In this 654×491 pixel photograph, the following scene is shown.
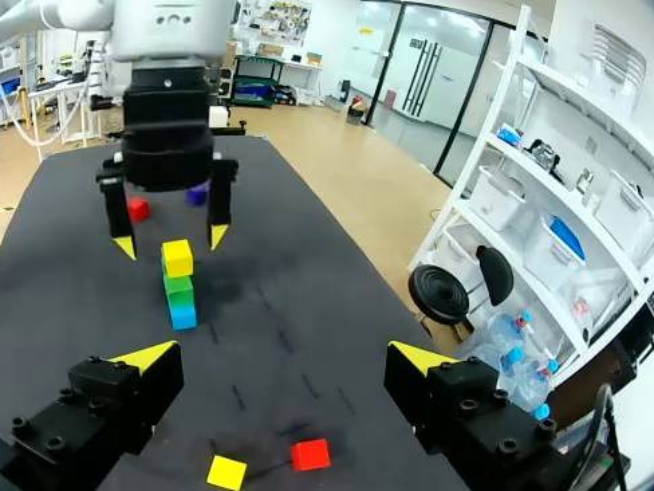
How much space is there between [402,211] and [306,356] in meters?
2.173

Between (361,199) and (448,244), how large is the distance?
969 millimetres

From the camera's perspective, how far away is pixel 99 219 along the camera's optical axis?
38.2 centimetres

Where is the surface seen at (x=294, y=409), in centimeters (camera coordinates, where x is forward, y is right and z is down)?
(27.8, -3.2, 18.4)

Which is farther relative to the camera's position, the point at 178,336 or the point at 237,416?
the point at 178,336

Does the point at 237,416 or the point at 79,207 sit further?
the point at 79,207

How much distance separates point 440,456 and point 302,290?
315 mm

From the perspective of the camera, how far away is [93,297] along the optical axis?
11.06 inches

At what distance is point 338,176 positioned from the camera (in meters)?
2.497

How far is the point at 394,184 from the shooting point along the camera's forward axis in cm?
272.4

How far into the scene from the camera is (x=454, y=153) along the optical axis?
3031 millimetres

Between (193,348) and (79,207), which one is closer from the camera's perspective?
(193,348)

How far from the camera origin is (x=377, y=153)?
10.732ft

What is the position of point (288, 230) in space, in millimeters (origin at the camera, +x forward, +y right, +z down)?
(513, -69, -28)

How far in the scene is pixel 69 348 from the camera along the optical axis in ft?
0.712

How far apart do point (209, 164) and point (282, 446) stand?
0.915ft

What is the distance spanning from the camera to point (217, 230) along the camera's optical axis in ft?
0.938
